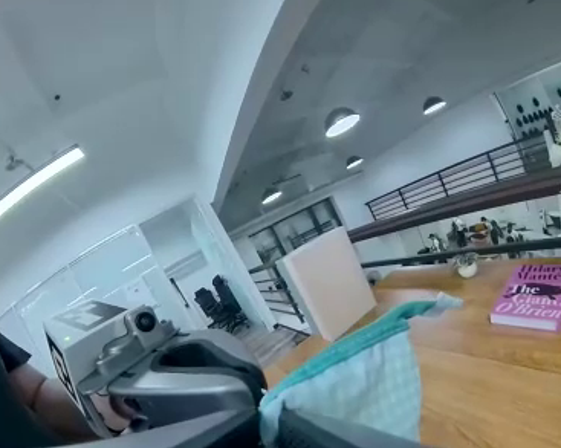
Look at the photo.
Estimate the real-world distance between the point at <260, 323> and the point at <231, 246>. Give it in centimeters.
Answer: roughly 126.2 cm
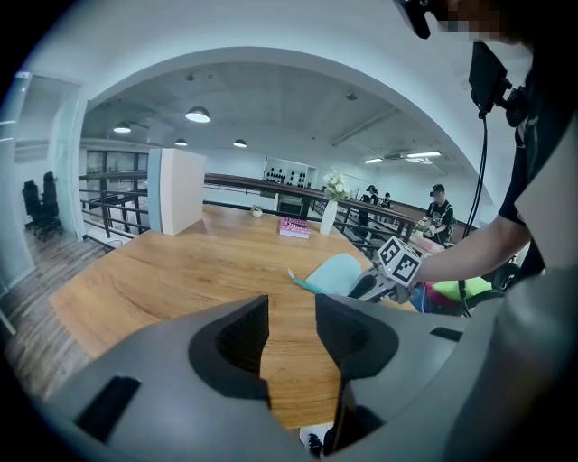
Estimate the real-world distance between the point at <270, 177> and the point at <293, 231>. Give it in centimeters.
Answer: roughly 632.7 cm
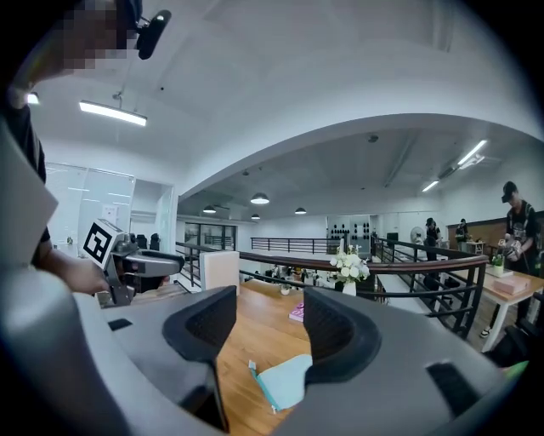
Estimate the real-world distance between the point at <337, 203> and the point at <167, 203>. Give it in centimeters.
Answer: roughly 601.3 cm
